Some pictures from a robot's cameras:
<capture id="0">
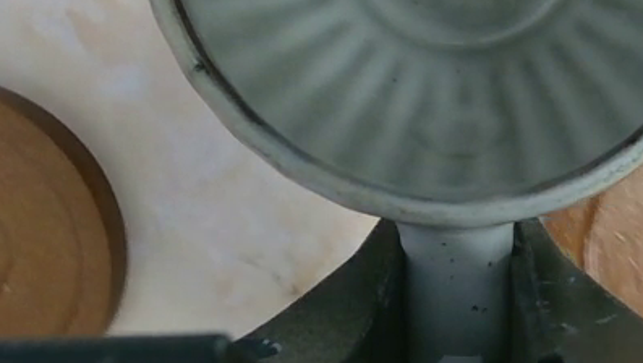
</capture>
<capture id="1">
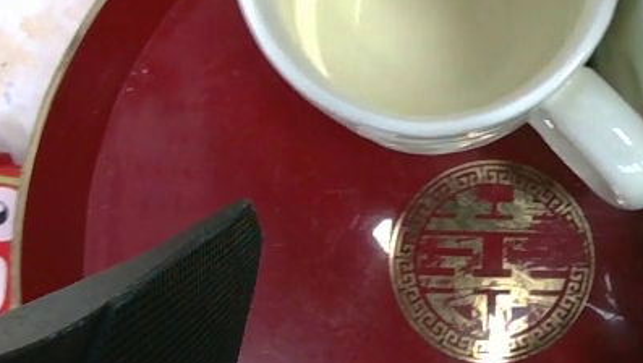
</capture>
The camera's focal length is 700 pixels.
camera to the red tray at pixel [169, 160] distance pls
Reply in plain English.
From the viewpoint of this photo, the red tray at pixel [169, 160] is 25.6cm away.

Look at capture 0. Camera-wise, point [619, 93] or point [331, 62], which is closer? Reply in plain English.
Between point [619, 93] and point [331, 62], the lens is nearest to point [619, 93].

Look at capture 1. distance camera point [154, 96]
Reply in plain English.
Seen from the camera, point [154, 96] lies at a depth of 25.4cm.

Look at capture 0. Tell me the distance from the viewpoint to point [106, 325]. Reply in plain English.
Seen from the camera, point [106, 325] lies at a depth of 25.3cm.

